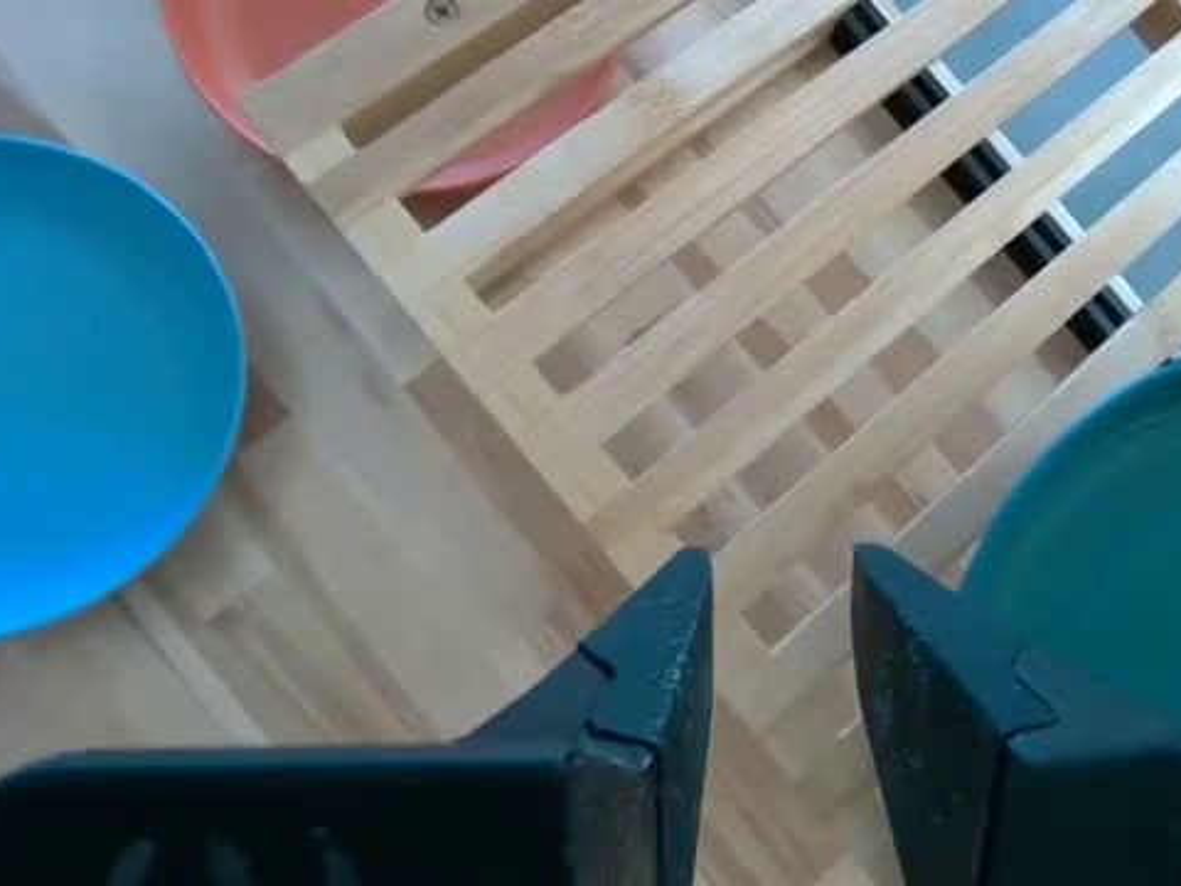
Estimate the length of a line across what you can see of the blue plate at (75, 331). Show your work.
Real size ≈ 18.3 cm
Edges: (77, 153), (77, 609)
Size in pixels = 609 − 153 = 456 px
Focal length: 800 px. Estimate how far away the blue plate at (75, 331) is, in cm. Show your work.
Depth = focal length × real size ÷ size in pixels = 800 × 18.3 ÷ 456 = 32.1 cm
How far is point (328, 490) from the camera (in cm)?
34.7
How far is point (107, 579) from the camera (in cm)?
30.7
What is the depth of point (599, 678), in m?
0.068
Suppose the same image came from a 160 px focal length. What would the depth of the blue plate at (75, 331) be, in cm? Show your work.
Depth = focal length × real size ÷ size in pixels = 160 × 18.3 ÷ 456 = 6.4 cm
